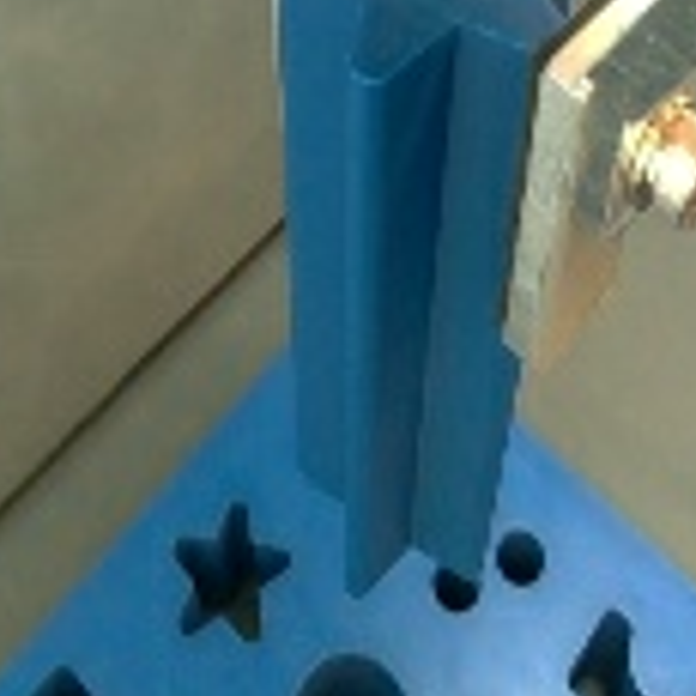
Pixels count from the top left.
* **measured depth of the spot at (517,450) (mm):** 378
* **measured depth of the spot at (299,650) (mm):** 344
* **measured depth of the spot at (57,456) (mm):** 441
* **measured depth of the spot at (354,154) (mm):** 116
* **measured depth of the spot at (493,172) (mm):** 123
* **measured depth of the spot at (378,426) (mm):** 147
